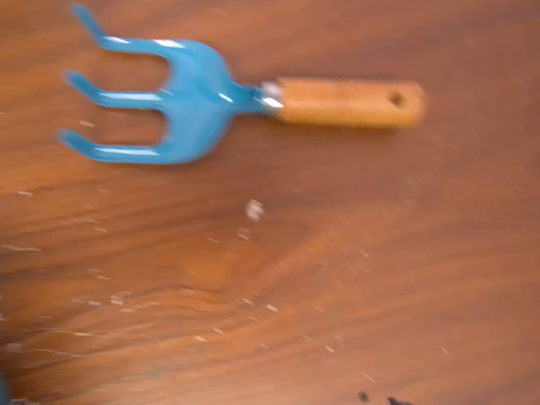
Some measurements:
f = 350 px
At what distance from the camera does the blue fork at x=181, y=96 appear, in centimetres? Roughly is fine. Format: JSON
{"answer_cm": 21}
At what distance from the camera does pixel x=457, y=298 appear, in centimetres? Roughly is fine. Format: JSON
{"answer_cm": 23}
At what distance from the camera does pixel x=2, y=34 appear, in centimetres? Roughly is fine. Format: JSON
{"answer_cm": 20}
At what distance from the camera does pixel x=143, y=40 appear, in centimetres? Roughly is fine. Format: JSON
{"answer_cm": 22}
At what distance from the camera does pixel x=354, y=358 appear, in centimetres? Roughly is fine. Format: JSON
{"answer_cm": 21}
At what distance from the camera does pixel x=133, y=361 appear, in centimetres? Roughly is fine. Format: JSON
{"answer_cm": 19}
